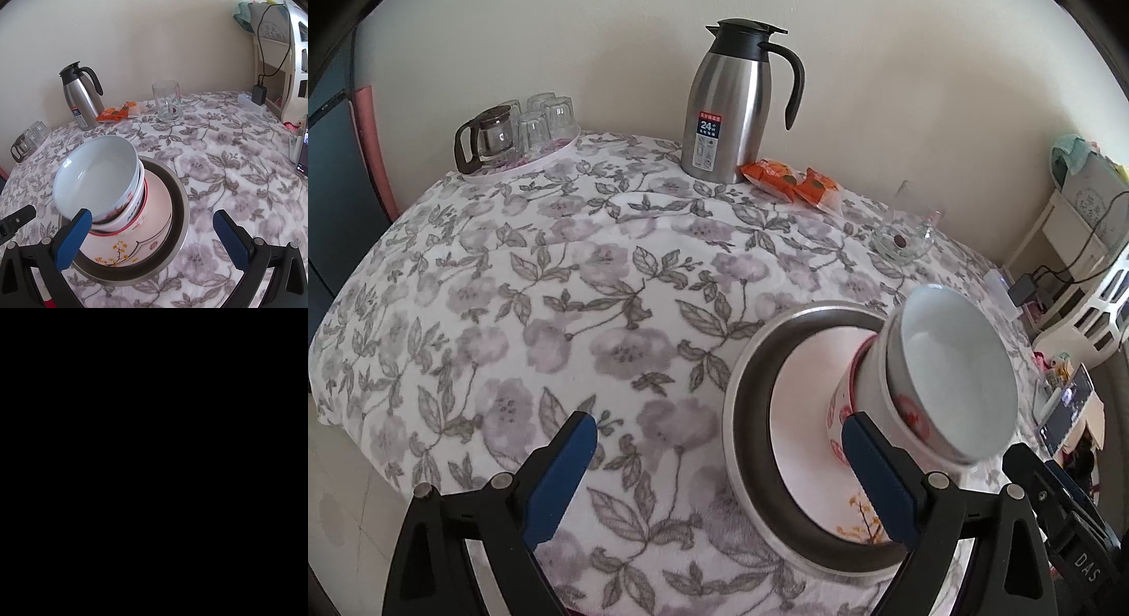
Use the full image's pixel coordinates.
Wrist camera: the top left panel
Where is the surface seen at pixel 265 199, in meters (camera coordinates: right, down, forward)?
(0.220, 0.083, 0.213)

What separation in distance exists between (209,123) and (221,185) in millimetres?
214

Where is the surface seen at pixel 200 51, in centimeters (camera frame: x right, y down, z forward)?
(19.0, -42.9, 47.2)

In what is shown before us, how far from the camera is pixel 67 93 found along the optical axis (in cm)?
44.0

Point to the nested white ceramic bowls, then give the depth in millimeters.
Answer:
[101, 184], 163 millimeters

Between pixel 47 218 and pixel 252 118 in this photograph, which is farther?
pixel 252 118

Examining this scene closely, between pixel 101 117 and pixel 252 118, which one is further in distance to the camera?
pixel 101 117

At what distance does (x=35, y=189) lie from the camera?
14.65 inches

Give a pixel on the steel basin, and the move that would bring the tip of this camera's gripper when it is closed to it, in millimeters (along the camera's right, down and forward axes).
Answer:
(180,197), offset (41, 15, 81)

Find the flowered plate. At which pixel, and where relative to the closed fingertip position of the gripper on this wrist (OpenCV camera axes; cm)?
(139, 249), offset (-2.0, 9.0, 5.3)

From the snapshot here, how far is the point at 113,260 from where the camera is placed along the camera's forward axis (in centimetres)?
16.3

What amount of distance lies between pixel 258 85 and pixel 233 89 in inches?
8.65

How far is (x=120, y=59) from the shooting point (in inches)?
19.56

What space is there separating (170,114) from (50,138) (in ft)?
1.996

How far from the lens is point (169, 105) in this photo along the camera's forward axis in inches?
15.99

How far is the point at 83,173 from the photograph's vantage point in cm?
18.0

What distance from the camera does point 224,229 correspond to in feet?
0.270

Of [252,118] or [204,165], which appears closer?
[204,165]

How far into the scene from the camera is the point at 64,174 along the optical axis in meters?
0.165

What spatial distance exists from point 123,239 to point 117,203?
0.119 meters
